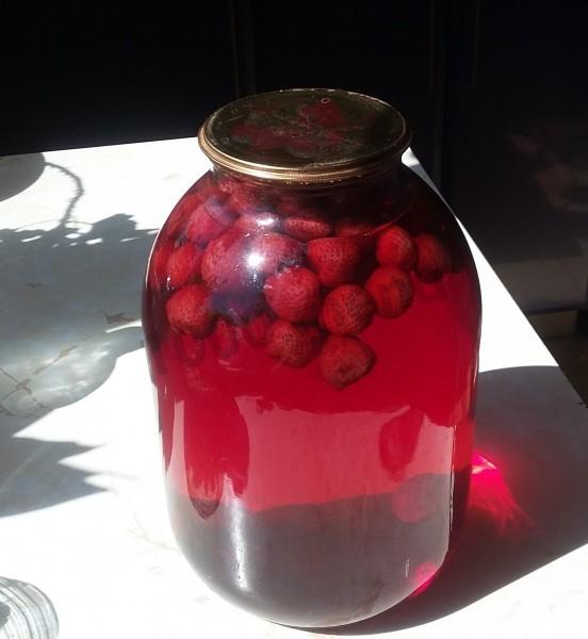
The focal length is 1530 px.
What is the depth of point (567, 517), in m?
0.790
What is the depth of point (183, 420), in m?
0.706
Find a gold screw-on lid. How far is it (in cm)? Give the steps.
Location: (305, 135)
Edge pixels: (198, 137), (409, 133)
Size in pixels = √((409 − 198)² + (137 − 133)²) = 211 px
Physical size ≈ 9.0 cm
Distance from the camera = focal length × physical size / size in pixels = 1530 × 9.0 / 211 = 65.3 cm
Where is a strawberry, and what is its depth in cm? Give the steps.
Location: (225, 262)
Edge pixels: (222, 290), (231, 228)
Size in pixels = √((231 − 222)² + (290 − 228)²) = 63 px
Physical size ≈ 2.7 cm
Distance from the camera = focal length × physical size / size in pixels = 1530 × 2.7 / 63 = 65.6 cm
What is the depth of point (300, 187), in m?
0.631
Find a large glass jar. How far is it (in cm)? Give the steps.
Location: (314, 362)
Edge pixels: (301, 89), (323, 622)
Size in pixels = √((323 − 301)² + (622 − 89)²) = 533 px
Physical size ≈ 23.7 cm
Distance from the camera = focal length × physical size / size in pixels = 1530 × 23.7 / 533 = 68.0 cm
